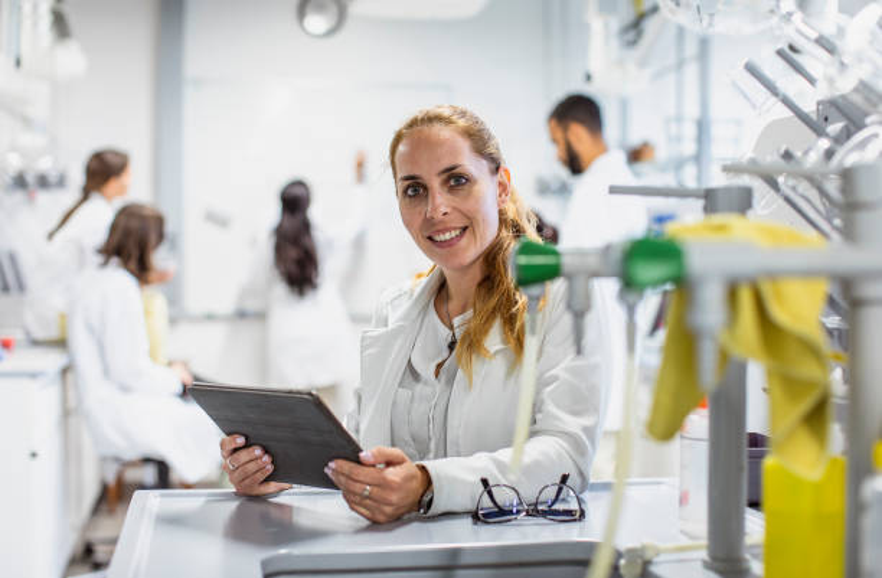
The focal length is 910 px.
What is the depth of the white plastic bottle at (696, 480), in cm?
103.9
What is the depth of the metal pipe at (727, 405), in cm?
85.1
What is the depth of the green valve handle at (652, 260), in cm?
56.2
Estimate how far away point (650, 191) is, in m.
0.847
